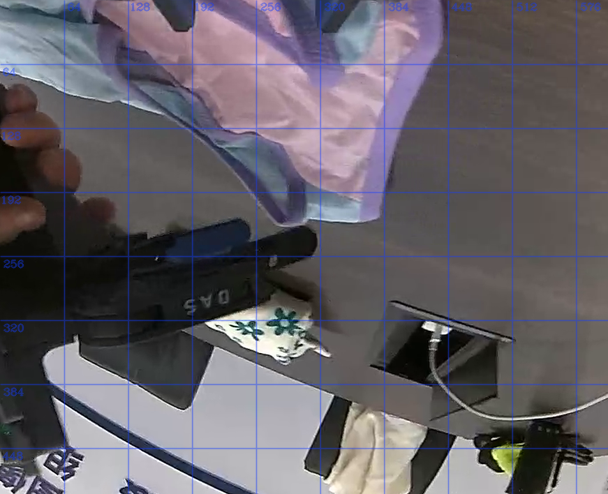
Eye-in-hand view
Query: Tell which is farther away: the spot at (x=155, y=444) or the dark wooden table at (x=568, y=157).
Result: The spot at (x=155, y=444).
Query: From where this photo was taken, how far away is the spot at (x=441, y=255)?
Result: 33.9 centimetres.
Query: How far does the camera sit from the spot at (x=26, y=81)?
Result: 34.9 centimetres.
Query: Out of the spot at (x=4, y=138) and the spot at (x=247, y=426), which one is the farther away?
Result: The spot at (x=247, y=426).
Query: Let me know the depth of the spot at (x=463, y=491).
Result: 237.8 centimetres.
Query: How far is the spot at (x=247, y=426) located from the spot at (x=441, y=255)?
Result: 244.3 centimetres.
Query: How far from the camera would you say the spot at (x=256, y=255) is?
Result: 24.8 centimetres.
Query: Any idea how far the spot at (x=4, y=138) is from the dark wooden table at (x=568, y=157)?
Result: 25.0 centimetres.
